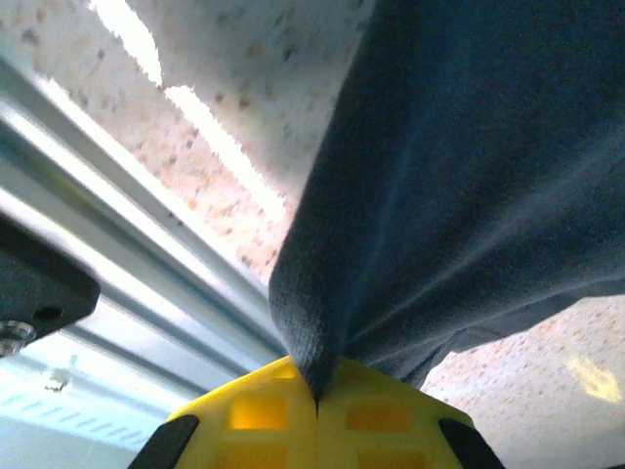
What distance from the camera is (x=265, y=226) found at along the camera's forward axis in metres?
0.133

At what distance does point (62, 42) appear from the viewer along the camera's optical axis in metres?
0.084

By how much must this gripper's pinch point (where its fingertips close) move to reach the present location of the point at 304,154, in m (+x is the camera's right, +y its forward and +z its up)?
(-0.004, 0.021, 0.058)

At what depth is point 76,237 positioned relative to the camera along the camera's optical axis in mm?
124

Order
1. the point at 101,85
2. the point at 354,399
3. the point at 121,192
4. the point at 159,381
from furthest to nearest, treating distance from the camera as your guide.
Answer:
the point at 159,381
the point at 121,192
the point at 101,85
the point at 354,399

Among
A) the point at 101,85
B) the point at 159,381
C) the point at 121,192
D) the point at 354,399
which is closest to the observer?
the point at 354,399

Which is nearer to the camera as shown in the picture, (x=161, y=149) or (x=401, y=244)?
(x=161, y=149)

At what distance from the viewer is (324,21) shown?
89 mm

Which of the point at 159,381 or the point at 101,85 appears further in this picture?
the point at 159,381

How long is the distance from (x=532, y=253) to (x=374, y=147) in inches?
3.71

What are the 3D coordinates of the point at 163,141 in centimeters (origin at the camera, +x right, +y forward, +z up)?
(-4.1, 10.5, 2.6)

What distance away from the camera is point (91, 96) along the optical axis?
0.093 m

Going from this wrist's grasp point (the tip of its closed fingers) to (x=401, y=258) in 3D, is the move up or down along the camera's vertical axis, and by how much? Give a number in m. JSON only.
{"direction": "up", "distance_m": 0.026}

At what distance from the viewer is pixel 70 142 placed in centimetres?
10.1

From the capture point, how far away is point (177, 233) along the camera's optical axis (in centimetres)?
12.9

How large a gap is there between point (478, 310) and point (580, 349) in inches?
6.28

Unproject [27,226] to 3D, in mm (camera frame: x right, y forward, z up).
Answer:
(-90, 119, 2)

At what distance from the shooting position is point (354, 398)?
0.229ft

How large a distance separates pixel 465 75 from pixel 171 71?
0.076 metres

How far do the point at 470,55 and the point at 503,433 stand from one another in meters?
0.391

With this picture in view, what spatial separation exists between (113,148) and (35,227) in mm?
42

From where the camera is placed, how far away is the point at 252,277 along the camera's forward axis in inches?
5.94

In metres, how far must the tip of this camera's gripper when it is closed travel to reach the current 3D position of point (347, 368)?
0.014

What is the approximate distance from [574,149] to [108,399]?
241 mm

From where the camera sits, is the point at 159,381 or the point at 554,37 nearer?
the point at 554,37

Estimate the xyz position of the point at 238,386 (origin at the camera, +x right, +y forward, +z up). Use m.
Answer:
(-0.014, 0.073, -0.029)

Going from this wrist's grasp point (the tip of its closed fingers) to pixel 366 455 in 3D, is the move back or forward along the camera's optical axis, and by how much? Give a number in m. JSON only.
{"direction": "back", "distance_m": 0.035}
